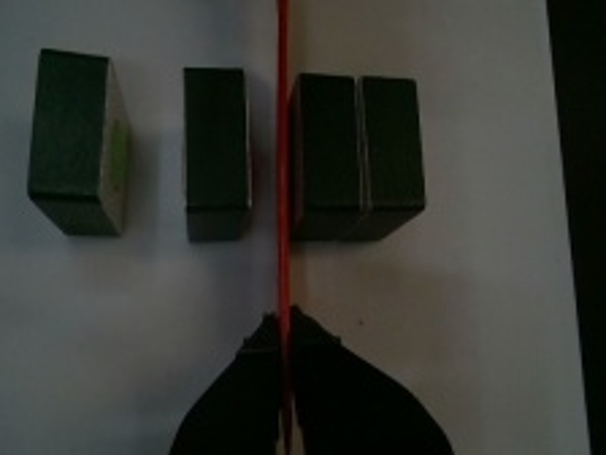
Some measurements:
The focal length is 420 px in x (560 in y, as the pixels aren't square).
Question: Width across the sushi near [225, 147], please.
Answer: 1.7 cm

